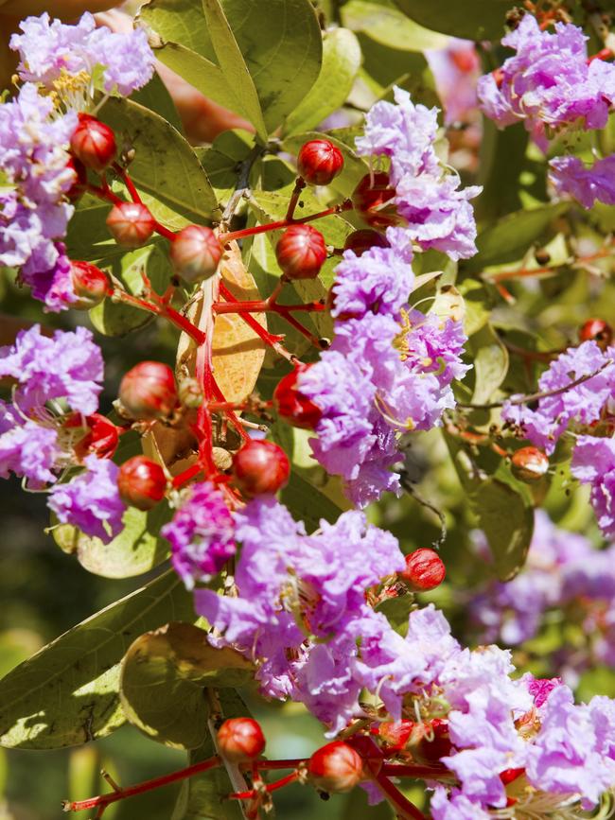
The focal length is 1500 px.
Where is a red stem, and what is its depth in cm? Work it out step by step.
Pixel: (143, 787)
Edge pixels: (65, 810), (219, 760)
Size in the image = sqrt((219 - 65)^2 + (810 - 760)^2) = 162 px
Actual size: about 2.2 cm
Distance from the camera = focal length * actual size / size in the image = 1500 * 2.2 / 162 = 20.4 cm
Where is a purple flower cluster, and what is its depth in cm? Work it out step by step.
Pixel: (420, 177)
Edge pixels: (382, 101), (462, 258)
Size in the image = sqrt((462 - 382)^2 + (258 - 101)^2) = 176 px
Actual size: about 2.4 cm
Distance from the camera = focal length * actual size / size in the image = 1500 * 2.4 / 176 = 20.5 cm
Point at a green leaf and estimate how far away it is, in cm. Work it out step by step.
Pixel: (176, 683)
Edge pixels: (139, 728), (208, 643)
Size in the image = sqrt((208 - 139)^2 + (728 - 643)^2) = 109 px
Actual size: about 1.5 cm
Distance from the camera = focal length * actual size / size in the image = 1500 * 1.5 / 109 = 20.6 cm
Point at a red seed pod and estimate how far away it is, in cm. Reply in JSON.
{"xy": [295, 402], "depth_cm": 19.5}
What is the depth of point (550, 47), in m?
0.238
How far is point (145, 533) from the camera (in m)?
0.224
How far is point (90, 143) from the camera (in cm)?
19.8
